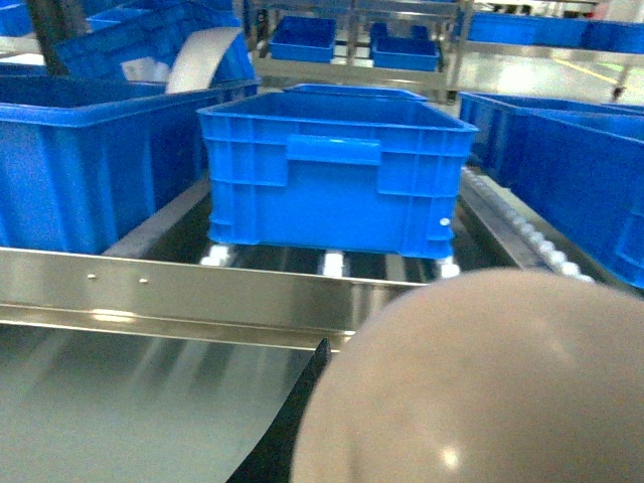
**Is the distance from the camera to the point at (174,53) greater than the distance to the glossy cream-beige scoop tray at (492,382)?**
yes

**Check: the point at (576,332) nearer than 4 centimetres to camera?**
no

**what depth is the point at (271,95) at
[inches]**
32 inches

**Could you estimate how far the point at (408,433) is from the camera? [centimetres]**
7 centimetres

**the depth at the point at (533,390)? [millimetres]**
64 millimetres

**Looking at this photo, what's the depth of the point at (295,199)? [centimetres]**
48 centimetres

